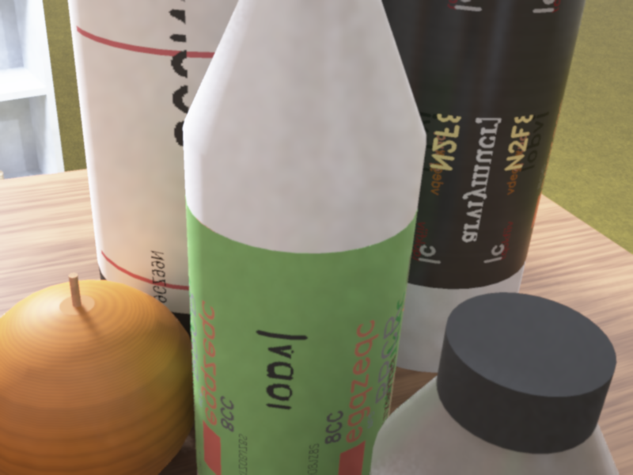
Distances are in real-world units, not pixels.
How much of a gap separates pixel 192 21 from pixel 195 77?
0.02m

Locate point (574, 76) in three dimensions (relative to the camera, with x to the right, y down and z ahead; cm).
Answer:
(99.6, -62.1, 284.0)

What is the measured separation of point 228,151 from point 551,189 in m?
1.91

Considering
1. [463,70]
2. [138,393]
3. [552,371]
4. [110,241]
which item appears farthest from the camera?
[110,241]

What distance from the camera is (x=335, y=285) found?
0.17 meters

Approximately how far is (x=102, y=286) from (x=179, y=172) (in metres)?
0.04

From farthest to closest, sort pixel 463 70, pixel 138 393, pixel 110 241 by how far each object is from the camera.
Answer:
1. pixel 110 241
2. pixel 463 70
3. pixel 138 393

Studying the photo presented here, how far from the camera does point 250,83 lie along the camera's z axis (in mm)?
153

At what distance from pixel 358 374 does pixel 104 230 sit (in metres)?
0.11

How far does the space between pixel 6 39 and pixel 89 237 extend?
59.61 inches

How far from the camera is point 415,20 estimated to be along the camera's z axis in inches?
9.08

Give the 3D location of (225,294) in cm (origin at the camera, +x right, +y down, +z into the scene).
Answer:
(-2.1, 1.3, 17.3)

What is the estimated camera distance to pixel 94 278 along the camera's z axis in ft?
1.11

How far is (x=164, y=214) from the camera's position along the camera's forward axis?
0.23 m

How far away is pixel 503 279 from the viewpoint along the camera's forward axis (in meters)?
0.28

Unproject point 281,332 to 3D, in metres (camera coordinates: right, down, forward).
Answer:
(-0.008, 0.022, 0.172)

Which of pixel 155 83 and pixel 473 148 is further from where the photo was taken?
pixel 473 148

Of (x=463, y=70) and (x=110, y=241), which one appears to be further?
(x=110, y=241)

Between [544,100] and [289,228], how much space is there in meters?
0.13

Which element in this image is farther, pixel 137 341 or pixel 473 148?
pixel 473 148

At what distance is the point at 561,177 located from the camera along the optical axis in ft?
6.63

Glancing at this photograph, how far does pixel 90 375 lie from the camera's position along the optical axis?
198 mm

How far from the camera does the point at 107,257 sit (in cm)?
25.8
